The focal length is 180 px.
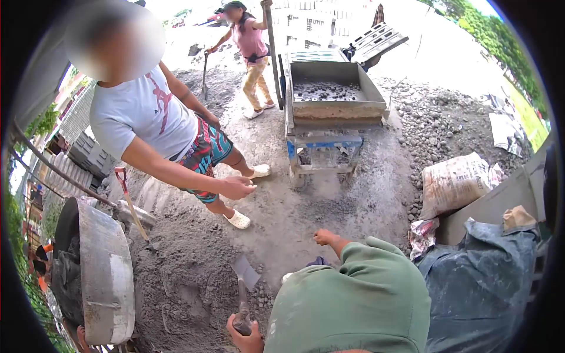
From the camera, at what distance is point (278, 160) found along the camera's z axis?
175.1 centimetres

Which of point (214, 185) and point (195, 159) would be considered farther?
point (195, 159)

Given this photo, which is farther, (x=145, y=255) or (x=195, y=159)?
(x=145, y=255)

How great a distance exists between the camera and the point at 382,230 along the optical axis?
4.338 ft

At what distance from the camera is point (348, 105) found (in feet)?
2.314

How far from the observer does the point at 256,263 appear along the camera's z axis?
1347 millimetres

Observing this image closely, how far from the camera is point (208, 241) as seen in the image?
4.564 feet

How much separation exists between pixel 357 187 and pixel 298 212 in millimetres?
568

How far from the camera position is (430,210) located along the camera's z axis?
1135 millimetres

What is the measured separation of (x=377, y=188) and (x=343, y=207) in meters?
0.371

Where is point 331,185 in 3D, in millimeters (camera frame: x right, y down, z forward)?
(438, -8, 1544)

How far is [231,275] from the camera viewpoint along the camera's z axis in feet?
4.064

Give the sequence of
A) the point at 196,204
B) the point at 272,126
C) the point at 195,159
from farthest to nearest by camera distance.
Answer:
1. the point at 272,126
2. the point at 196,204
3. the point at 195,159

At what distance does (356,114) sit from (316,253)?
3.483 ft

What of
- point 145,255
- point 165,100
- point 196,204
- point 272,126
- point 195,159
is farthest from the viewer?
point 272,126

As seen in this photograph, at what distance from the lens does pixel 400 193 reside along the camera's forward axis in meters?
1.416

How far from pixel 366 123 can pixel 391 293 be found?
2.799 feet

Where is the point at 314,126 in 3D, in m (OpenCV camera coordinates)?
(0.159, -0.290, 0.831)

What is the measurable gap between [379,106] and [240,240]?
1.383 m

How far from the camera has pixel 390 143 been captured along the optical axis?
5.353 feet

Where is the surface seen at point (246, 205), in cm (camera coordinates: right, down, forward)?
(-30.7, 16.6, 156.9)

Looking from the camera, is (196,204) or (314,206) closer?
(314,206)

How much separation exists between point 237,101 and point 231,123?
469 mm
